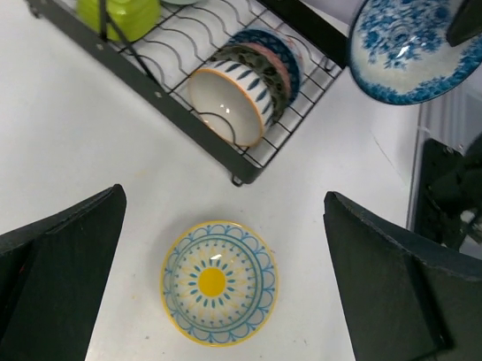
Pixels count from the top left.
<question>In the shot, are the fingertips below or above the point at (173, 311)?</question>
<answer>above</answer>
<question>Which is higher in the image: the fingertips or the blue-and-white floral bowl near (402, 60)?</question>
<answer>the blue-and-white floral bowl near (402, 60)</answer>
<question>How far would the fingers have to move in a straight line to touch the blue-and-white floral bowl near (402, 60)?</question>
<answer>22.8 centimeters</answer>
